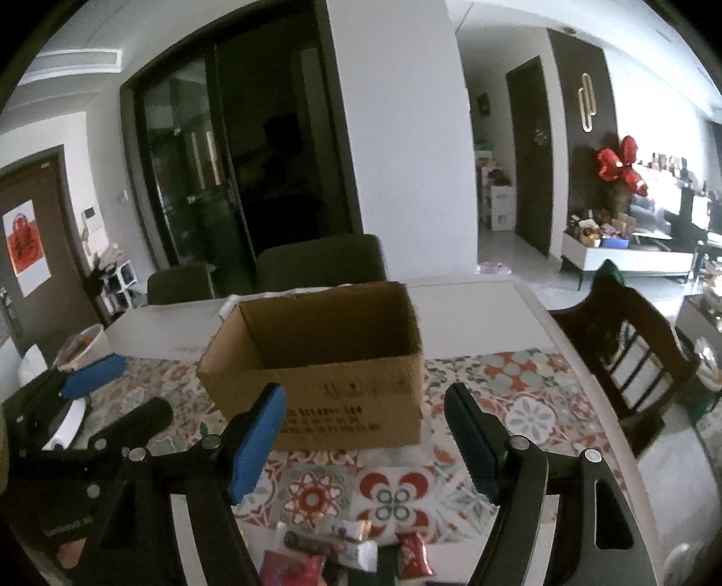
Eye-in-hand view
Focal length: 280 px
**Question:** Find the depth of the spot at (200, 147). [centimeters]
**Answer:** 127.9 centimeters.

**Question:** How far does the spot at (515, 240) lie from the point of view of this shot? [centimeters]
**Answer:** 291.2 centimeters.

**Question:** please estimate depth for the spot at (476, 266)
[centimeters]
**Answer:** 146.3 centimeters.

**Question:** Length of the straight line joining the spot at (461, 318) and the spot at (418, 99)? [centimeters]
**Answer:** 113.7 centimeters.

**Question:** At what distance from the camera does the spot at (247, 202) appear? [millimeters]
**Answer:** 1506 millimeters.

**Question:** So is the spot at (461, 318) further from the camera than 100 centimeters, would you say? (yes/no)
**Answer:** No.

